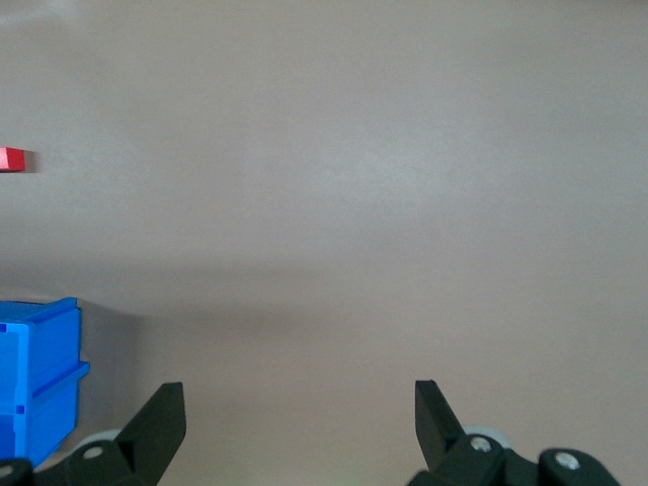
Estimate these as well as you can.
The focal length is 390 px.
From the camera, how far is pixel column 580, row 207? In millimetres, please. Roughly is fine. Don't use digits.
Six hundred sixty-six millimetres.

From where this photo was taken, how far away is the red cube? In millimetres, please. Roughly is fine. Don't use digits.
Six hundred thirty-nine millimetres.

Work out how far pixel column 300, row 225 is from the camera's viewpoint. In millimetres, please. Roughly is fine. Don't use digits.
Six hundred seventy-four millimetres.

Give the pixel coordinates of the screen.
Not in frame.

